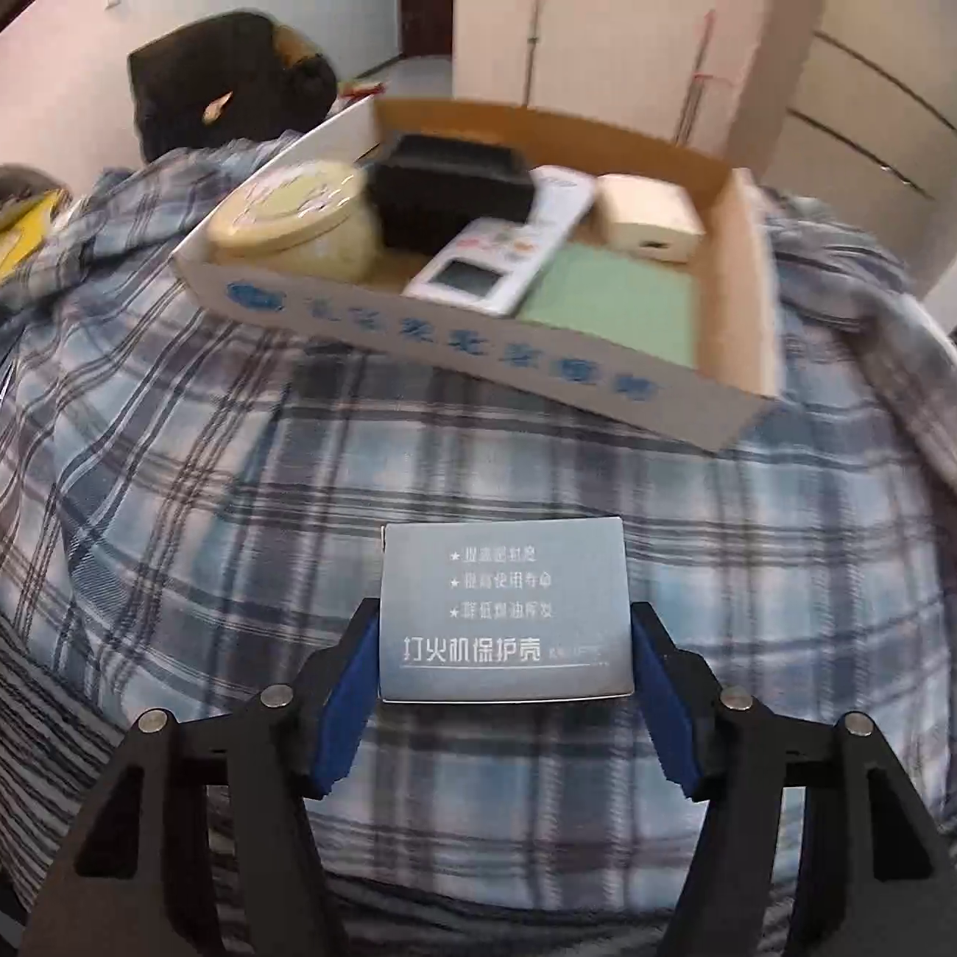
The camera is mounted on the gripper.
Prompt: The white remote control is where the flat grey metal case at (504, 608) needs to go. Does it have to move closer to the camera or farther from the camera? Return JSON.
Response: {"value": "farther"}

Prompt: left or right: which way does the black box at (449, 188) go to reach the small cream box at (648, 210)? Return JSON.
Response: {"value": "right"}

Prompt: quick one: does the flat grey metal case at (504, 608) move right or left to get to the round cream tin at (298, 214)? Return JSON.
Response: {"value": "left"}

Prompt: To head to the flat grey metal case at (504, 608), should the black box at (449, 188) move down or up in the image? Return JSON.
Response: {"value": "down"}

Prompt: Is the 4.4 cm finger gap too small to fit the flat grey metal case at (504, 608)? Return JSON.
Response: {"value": true}

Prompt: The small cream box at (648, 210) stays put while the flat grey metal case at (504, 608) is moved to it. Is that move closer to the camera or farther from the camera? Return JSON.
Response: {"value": "farther"}

